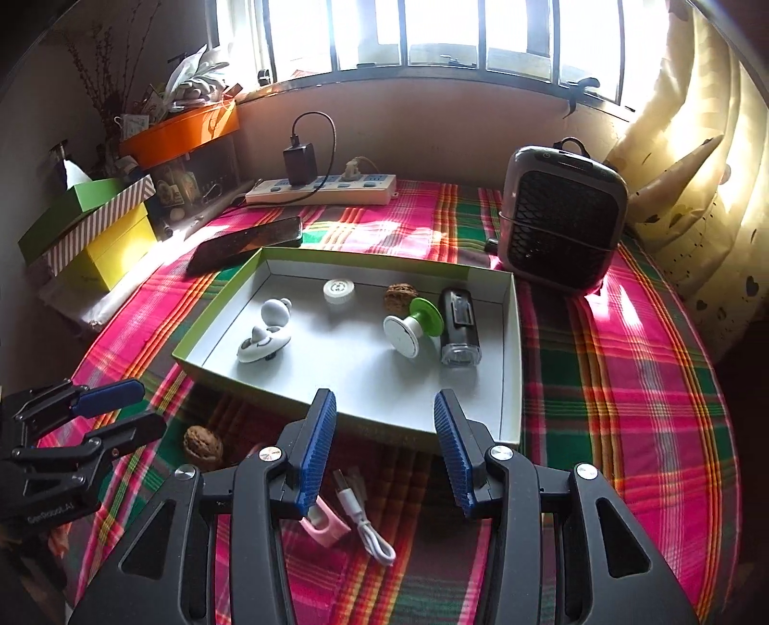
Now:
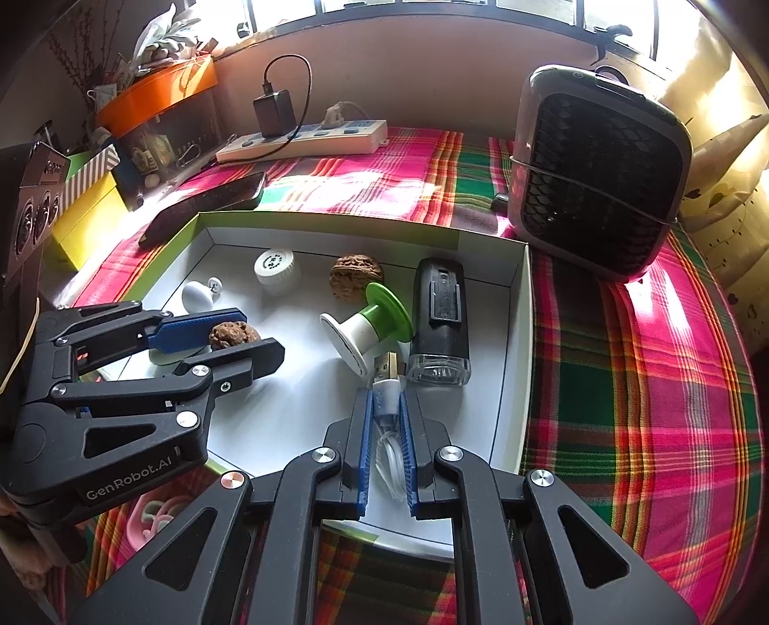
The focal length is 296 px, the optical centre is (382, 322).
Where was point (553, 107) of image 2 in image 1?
[529, 180]
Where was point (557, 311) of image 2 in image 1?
[535, 317]
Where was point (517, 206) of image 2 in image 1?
[504, 248]
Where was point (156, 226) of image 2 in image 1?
[203, 255]
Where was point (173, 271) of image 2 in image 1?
[241, 294]
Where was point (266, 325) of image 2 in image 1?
[336, 333]
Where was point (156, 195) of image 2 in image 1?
[184, 228]
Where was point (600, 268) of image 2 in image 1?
[564, 287]
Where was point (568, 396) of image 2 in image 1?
[547, 368]
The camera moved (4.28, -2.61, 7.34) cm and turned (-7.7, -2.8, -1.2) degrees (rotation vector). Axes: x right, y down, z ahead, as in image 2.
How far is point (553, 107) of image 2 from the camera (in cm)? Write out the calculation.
In image 1: (529, 180)
Lens distortion: too large to triangulate
Depth ≈ 10.8 cm
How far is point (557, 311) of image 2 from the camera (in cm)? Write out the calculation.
In image 1: (535, 317)
Lens distortion: too large to triangulate
Depth ≈ 15.6 cm
